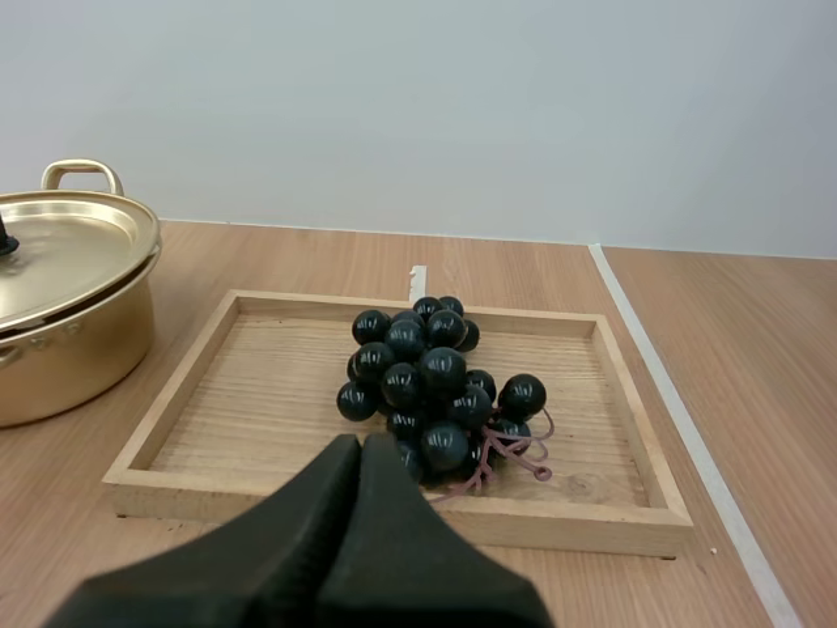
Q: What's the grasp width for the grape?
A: roughly 20 mm
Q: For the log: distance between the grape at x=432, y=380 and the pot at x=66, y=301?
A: About 181 mm apart.
